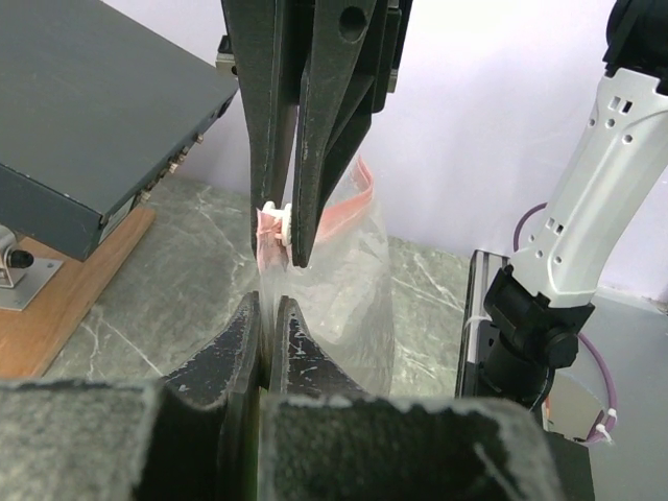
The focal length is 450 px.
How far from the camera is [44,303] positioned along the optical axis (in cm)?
50.6

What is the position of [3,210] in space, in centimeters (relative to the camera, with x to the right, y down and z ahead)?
(-20.7, -2.5, 26.3)

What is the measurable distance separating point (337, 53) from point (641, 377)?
0.617 m

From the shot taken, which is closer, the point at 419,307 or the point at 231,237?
the point at 419,307

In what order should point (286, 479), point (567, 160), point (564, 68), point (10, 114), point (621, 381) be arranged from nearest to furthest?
point (286, 479)
point (10, 114)
point (621, 381)
point (564, 68)
point (567, 160)

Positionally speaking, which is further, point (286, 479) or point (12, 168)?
point (12, 168)

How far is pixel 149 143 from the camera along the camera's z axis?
36.0cm

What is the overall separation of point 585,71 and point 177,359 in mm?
625

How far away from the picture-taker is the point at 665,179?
0.649m

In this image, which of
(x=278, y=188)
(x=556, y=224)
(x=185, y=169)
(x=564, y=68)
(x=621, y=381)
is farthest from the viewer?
(x=185, y=169)

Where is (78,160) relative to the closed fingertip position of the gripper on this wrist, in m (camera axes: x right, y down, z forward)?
(-0.154, -0.080, 0.142)

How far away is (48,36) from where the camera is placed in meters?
0.412

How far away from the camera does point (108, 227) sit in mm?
289

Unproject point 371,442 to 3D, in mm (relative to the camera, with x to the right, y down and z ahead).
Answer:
(3, 14, 32)

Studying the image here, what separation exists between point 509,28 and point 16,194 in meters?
0.606

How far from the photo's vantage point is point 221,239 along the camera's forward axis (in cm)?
69.7

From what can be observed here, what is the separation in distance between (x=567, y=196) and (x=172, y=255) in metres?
0.501

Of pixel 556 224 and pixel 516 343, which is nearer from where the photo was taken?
pixel 556 224

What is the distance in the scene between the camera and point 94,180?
0.283 m

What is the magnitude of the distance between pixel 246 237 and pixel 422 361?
0.332m

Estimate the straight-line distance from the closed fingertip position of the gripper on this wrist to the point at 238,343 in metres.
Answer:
0.051

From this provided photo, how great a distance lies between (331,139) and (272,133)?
0.074 feet

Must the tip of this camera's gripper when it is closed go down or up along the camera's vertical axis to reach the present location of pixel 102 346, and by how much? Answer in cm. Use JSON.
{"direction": "down", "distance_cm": 8.9}

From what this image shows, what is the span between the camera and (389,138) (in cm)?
72.2

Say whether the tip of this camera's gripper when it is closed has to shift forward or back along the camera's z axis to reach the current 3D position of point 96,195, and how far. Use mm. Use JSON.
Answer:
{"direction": "forward", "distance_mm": 126}

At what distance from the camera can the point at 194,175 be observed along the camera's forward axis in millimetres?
860

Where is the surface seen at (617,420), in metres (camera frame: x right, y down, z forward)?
(0.308, 0.185, 0.515)
